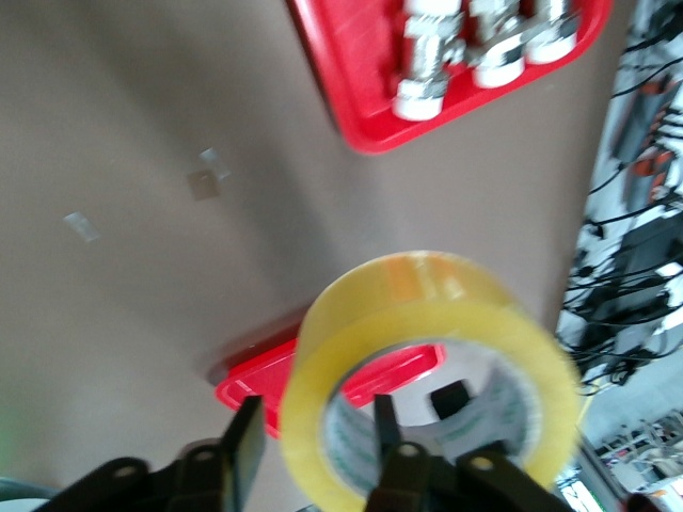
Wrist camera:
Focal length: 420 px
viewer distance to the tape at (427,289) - 15.5 cm
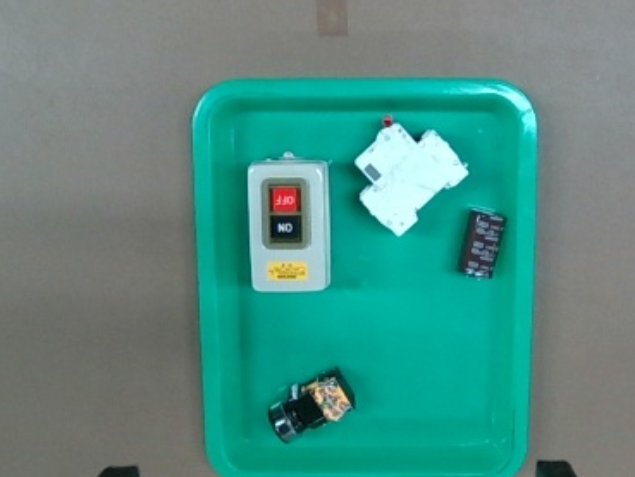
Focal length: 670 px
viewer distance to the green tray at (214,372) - 54.6 cm
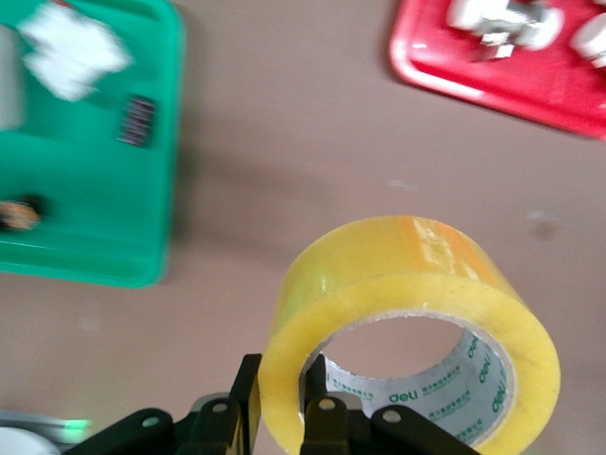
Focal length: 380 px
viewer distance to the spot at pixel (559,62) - 44.2 cm
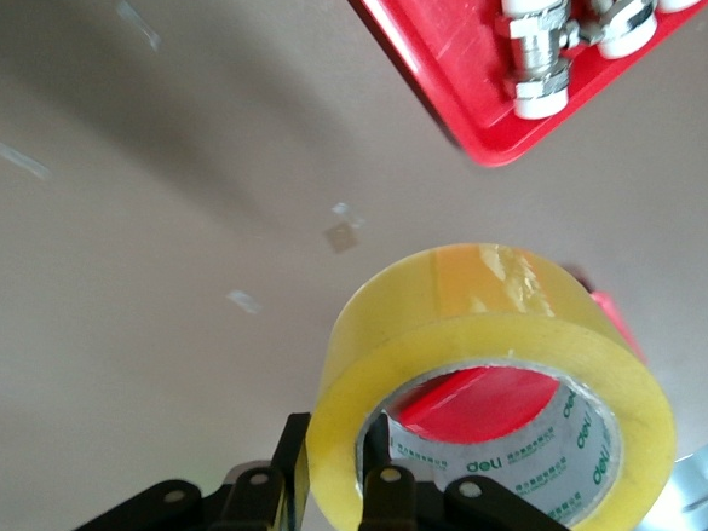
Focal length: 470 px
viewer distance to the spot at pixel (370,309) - 14.6 cm
